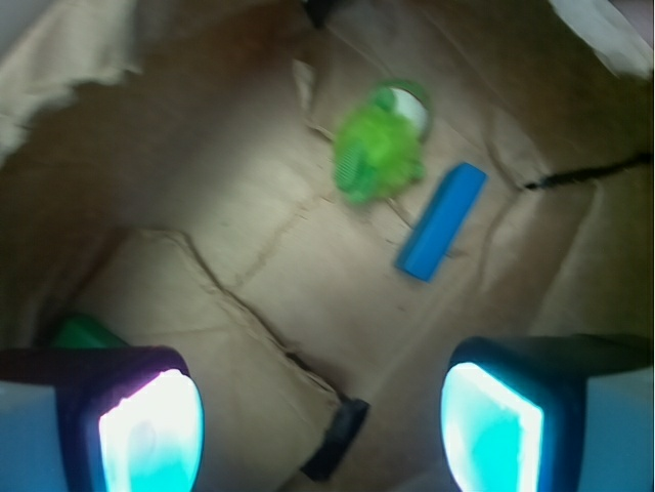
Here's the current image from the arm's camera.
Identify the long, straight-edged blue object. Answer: A blue rectangular block
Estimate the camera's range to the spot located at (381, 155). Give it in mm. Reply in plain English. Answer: The z-distance from the camera to the spot located at (381, 155) is 166 millimeters.
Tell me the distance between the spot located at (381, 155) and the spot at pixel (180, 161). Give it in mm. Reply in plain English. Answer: A straight line from the spot located at (381, 155) to the spot at pixel (180, 161) would be 123 millimeters long.
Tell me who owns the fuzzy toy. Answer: Can't tell from the photo
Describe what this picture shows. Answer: A blurry view past two glowing gripper fingers shows a fuzzy green toy, a blue block and a partly hidden green object on a creased brown surface.
